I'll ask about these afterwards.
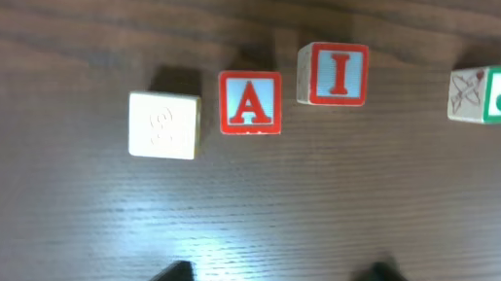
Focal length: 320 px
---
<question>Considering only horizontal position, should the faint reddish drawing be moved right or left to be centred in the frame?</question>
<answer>Left</answer>
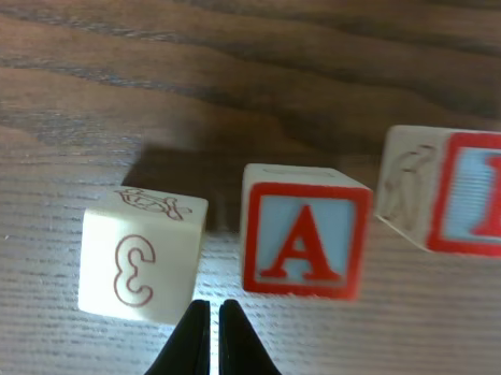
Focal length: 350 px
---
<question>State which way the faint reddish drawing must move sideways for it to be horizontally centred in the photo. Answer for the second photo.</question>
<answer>Right</answer>
